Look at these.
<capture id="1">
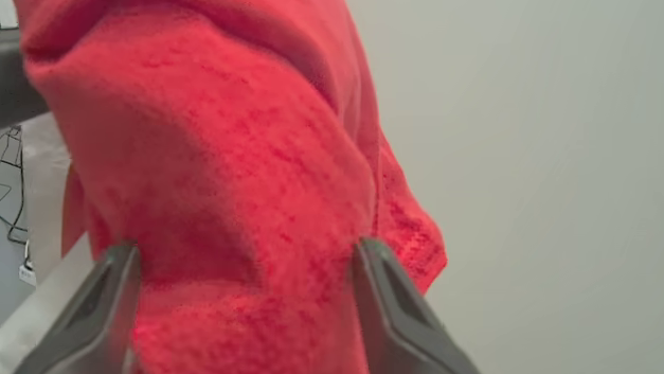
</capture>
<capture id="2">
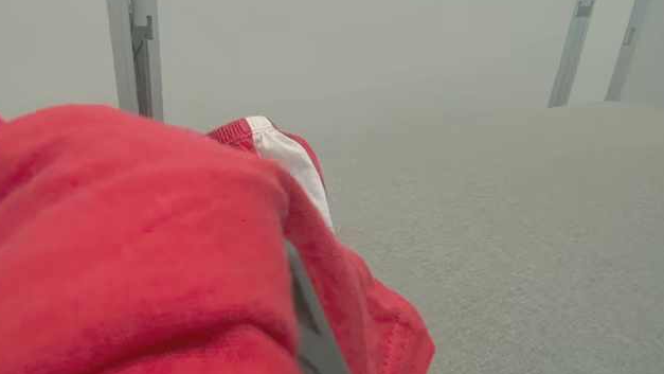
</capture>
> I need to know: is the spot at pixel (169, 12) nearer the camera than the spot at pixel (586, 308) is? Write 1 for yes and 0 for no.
0
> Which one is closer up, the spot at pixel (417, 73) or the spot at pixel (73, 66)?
The spot at pixel (73, 66)
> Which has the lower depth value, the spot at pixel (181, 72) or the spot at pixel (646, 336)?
The spot at pixel (646, 336)
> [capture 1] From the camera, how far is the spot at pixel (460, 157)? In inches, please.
29.0 in
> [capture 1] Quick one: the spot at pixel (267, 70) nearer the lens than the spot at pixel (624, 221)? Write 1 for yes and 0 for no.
1
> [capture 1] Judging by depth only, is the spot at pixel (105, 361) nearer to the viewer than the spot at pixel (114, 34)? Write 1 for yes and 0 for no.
1
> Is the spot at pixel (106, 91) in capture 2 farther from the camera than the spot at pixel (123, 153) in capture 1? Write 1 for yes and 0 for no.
1
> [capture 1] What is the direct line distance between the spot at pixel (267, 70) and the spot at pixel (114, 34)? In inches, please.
1.2 in
